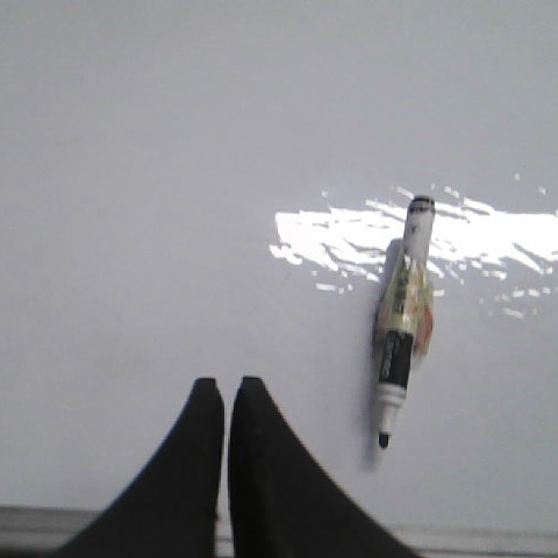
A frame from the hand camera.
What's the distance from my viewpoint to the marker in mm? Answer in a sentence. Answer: That's 300 mm.
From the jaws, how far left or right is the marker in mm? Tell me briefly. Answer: For the marker: 95 mm to the right.
